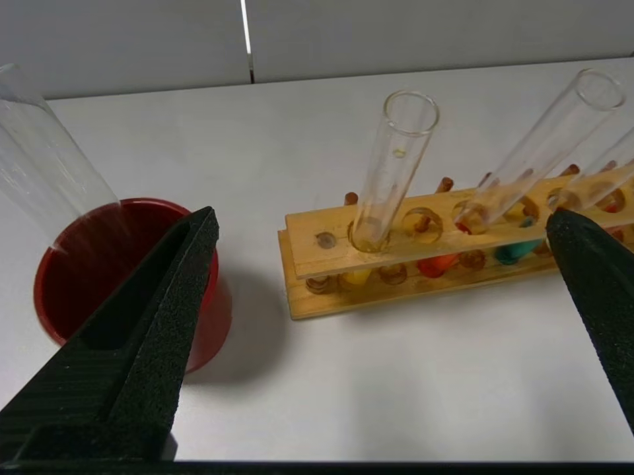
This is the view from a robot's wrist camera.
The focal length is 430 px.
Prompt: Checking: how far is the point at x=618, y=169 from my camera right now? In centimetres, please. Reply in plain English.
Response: The point at x=618, y=169 has a depth from the camera of 20.5 cm.

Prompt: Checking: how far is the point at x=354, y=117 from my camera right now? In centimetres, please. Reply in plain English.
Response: The camera is separated from the point at x=354, y=117 by 37.5 cm.

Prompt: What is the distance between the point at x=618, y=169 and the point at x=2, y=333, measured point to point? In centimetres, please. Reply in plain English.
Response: Between the point at x=618, y=169 and the point at x=2, y=333, the distance is 37.7 cm.

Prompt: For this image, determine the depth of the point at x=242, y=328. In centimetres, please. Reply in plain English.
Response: The estimated depth of the point at x=242, y=328 from the camera is 29.1 cm.

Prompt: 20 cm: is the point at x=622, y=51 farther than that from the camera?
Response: yes

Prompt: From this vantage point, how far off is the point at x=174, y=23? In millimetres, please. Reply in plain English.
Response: The point at x=174, y=23 lies at roughly 326 mm from the camera.

